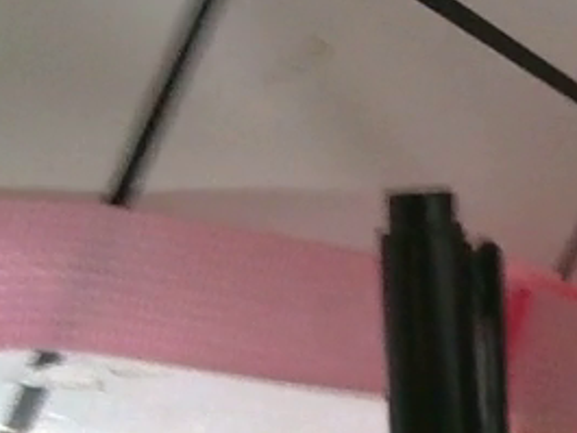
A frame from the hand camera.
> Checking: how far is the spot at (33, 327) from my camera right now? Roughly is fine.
Around 14 centimetres.
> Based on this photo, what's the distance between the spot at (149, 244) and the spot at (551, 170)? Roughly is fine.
Around 9 centimetres.
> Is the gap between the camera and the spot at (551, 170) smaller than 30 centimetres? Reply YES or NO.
YES.
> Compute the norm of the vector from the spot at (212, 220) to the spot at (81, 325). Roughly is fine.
Around 3 centimetres.
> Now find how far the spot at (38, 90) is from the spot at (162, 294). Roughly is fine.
Around 4 centimetres.
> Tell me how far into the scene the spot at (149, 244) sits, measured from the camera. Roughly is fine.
Around 15 centimetres.
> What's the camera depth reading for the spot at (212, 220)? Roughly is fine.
Around 15 centimetres.
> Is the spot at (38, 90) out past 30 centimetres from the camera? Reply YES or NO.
NO.
